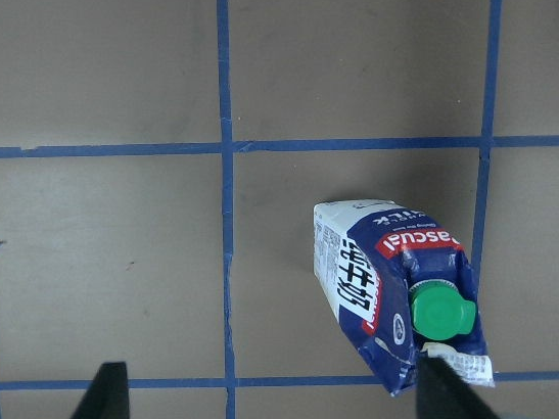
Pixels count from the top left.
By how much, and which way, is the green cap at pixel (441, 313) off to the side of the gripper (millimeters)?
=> 104 mm right, more or less.
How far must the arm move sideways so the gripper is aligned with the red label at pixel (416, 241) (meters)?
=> 0.097 m right to line up with the red label at pixel (416, 241).
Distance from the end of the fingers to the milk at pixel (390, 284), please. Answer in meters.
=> Around 0.147 m to the milk at pixel (390, 284).
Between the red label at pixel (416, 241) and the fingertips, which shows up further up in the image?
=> In the image, the red label at pixel (416, 241) appears further up.
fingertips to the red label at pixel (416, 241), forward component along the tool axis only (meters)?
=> The red label at pixel (416, 241): 0.127 m.
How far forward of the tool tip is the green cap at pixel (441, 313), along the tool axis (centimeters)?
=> Approx. 10.3 cm.
